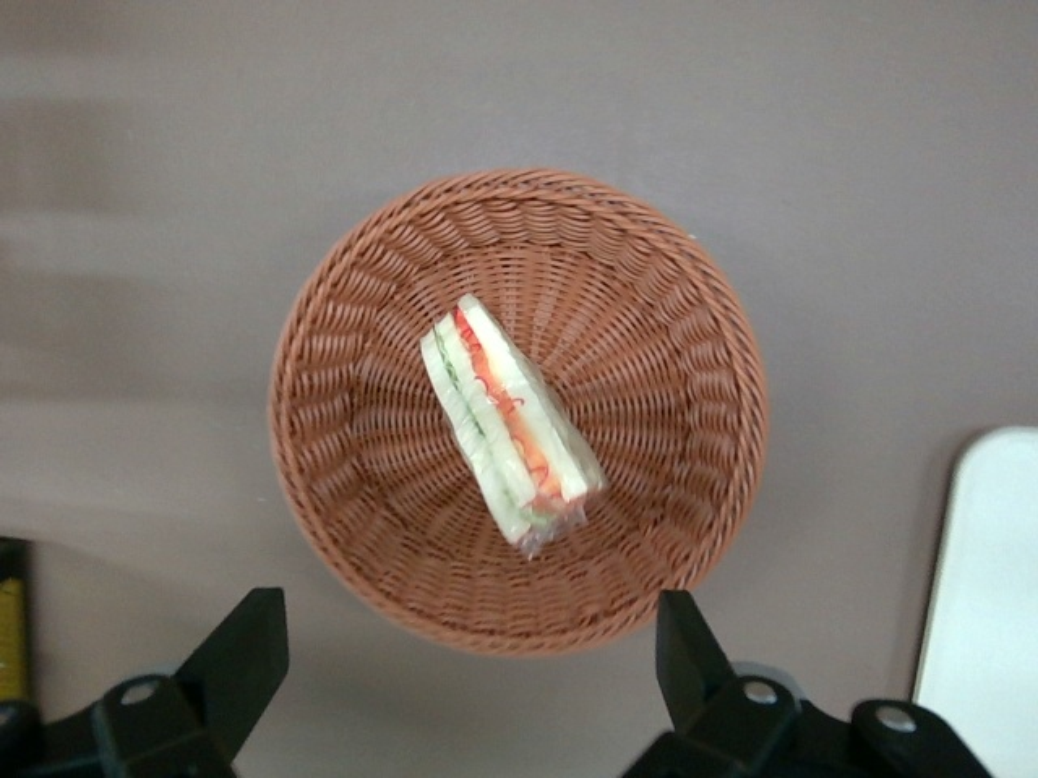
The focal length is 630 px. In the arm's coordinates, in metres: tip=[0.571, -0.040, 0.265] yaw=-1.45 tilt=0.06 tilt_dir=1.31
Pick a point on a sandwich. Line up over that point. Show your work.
Sandwich: pixel (506, 425)
Going straight down, the gripper lands at: (512, 460)
Gap right in the image ≈ -0.003 m
Gap up in the image ≈ 0.015 m
Image right, in the arm's axes = (cos(yaw), sin(yaw)) = (cos(-1.45), sin(-1.45)) = (0.121, -0.993)
Image up, in the arm's axes = (-sin(yaw), cos(yaw)) = (0.993, 0.121)
Move = gap right × image right + gap up × image up = -0.003 × (0.121, -0.993) + 0.015 × (0.993, 0.121) = (0.015, 0.005) m
New position = tip + move = (0.571, -0.040) + (0.015, 0.005) = (0.586, -0.035) m
Distance to move = √(0.015² + 0.005²) = 0.016 m
Lined up already (within 0.02 m)? 0.016 < 0.02, so yes
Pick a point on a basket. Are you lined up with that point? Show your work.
Basket: pixel (681, 391)
Going straight down, the gripper lands at: (512, 460)
Gap right in the image ≈ 0.103 m
Gap up in the image ≈ 0.020 m
Image right, in the arm's axes = (cos(yaw), sin(yaw)) = (cos(-1.45), sin(-1.45)) = (0.121, -0.993)
Image up, in the arm's axes = (-sin(yaw), cos(yaw)) = (0.993, 0.121)
Move = gap right × image right + gap up × image up = 0.103 × (0.121, -0.993) + 0.020 × (0.993, 0.121) = (0.032, -0.100) m
New position = tip + move = (0.571, -0.040) + (0.032, -0.100) = (0.603, -0.140) m
Distance to move = √(0.032² + (-0.100)²) = 0.105 m
Lined up (within 0.02 m)? 0.105 ≥ 0.02, so no
